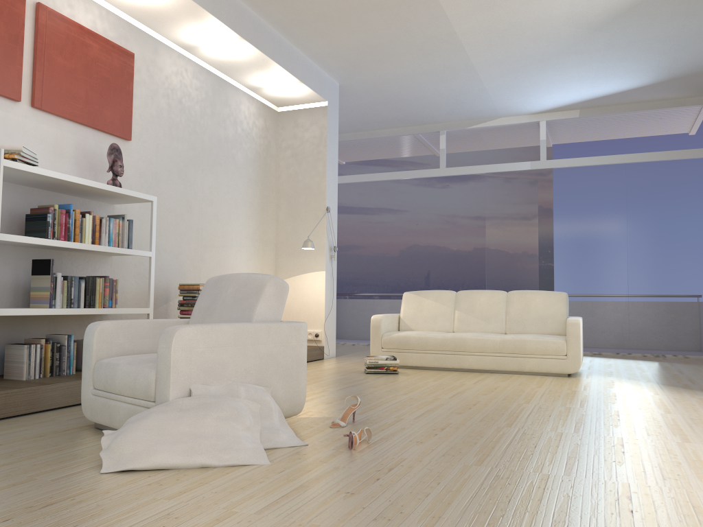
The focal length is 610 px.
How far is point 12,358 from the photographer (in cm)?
401

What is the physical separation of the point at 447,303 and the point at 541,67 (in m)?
3.12

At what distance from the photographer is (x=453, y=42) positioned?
6.74 metres

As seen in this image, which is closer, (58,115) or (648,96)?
(58,115)

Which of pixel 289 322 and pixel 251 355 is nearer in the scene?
pixel 251 355

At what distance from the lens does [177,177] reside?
604 centimetres

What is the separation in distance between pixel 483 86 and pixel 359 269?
697 centimetres

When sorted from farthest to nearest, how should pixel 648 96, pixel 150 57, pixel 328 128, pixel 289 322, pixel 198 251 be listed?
pixel 648 96, pixel 328 128, pixel 198 251, pixel 150 57, pixel 289 322

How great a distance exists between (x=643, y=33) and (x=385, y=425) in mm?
5383

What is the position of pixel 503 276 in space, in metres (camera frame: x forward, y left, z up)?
(9.27, -2.31, -0.20)

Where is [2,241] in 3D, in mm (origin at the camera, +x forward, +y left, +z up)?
(4010, 2299, 147)

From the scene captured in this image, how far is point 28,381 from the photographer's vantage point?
393 centimetres

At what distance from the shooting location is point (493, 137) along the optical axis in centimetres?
1021

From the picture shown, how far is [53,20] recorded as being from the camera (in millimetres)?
4643

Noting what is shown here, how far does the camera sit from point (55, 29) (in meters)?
4.67

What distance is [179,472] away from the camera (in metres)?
2.44

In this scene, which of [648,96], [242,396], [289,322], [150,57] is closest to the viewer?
[242,396]

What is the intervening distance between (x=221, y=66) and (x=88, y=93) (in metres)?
1.94

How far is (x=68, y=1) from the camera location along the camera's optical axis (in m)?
4.83

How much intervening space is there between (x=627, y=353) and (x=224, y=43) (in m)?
6.65

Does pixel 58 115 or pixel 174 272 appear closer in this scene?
pixel 58 115

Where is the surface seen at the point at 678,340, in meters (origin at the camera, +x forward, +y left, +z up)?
(8.32, -4.47, -1.06)

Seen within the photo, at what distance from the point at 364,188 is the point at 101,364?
1170 cm
